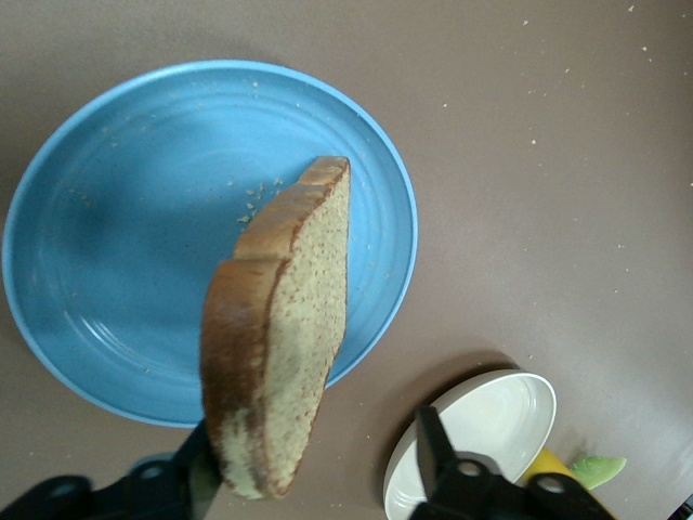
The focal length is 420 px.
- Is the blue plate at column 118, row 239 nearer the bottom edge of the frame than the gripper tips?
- No
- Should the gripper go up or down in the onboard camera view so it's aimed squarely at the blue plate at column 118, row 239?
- Up
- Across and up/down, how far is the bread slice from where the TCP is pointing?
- 0.006 metres to the left and 0.052 metres up
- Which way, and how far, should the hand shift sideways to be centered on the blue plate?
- 0.098 metres to the left
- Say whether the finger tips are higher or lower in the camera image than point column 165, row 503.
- Higher
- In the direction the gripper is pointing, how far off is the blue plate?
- 0.037 metres
